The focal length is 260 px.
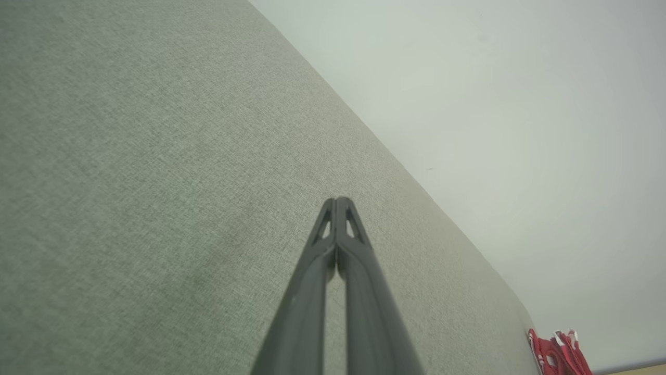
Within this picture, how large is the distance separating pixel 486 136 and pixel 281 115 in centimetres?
54.8

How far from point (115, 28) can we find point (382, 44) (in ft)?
1.633

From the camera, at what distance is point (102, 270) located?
0.382 ft

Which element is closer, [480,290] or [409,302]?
[409,302]

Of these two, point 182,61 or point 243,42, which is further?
point 243,42

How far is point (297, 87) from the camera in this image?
33.6 cm

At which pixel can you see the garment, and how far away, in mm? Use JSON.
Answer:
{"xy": [559, 354], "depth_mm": 425}

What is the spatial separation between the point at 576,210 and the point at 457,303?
23.95 inches

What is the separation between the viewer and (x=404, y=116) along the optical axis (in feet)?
2.026

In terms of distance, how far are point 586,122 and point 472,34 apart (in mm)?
335

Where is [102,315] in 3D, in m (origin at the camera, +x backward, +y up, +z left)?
(-0.109, -0.054, 0.105)

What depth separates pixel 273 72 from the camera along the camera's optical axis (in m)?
0.314

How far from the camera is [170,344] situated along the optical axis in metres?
0.121

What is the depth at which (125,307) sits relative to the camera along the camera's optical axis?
0.116m

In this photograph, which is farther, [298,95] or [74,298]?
[298,95]

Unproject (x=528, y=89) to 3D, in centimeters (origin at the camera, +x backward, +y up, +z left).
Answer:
(-53.6, 23.8, -42.8)

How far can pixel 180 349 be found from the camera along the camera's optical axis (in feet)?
0.403

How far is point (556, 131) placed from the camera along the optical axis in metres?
0.569
